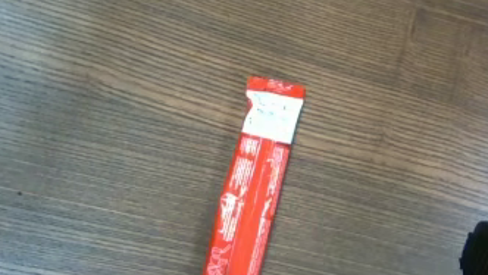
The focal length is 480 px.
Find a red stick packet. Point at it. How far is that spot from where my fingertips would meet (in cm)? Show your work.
Where the fingertips would meet: at (225, 249), depth ~ 9.5 cm
Red stick packet: at (277, 96), depth ~ 25.4 cm
Ahead = object depth - fingertip depth = 25.4 - 9.5 = 15.9 cm
Right of the fingertips ~ 2.6 cm
Down from the fingertips ~ -2.6 cm
Distance = sqrt(ahead**2 + right**2 + down**2) = sqrt(15.9**2 + 2.6**2 + (-2.6)**2) = 16.3 cm
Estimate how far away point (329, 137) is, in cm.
26.5
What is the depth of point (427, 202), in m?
0.269
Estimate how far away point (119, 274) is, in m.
0.244
